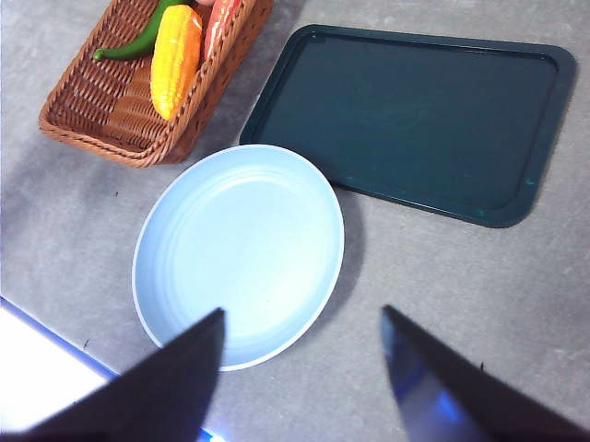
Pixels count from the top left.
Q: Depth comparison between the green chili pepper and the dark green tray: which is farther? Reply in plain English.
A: The green chili pepper is farther.
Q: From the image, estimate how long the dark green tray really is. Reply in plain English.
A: I make the dark green tray about 0.266m.
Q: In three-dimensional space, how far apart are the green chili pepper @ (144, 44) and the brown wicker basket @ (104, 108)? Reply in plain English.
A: It comes to 0.087m.
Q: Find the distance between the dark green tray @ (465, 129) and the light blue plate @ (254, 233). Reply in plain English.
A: I'd say 0.198m.
